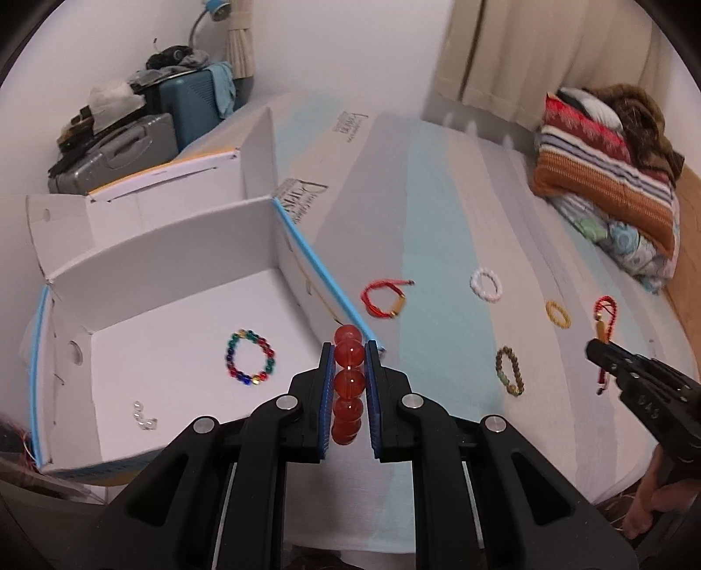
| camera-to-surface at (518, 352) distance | 34.0 centimeters |
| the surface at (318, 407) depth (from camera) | 7.6 centimeters |
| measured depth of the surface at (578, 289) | 47.0 centimeters |
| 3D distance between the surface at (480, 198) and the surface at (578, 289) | 36.2 centimeters |
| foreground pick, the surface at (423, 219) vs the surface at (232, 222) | the surface at (232, 222) |
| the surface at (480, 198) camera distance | 65.7 centimeters |
